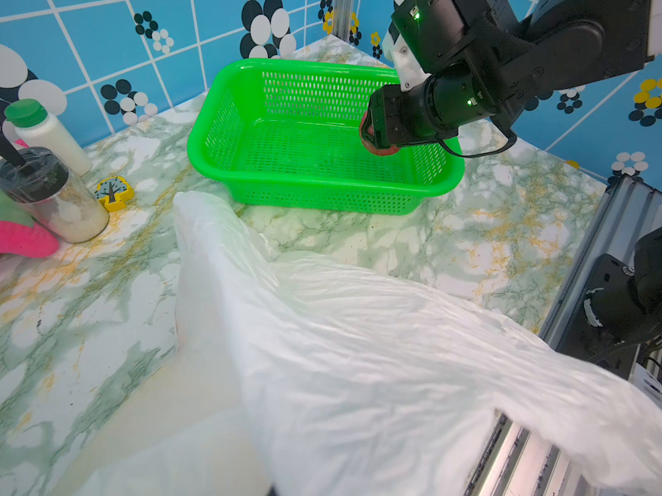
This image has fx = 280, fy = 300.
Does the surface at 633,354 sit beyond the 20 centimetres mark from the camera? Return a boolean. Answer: True
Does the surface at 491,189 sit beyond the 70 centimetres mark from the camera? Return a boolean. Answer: False
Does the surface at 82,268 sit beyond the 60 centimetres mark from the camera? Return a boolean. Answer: False
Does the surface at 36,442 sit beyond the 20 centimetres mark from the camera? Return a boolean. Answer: True
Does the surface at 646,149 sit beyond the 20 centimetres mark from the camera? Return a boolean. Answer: True
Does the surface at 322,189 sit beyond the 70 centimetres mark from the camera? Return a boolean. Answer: False
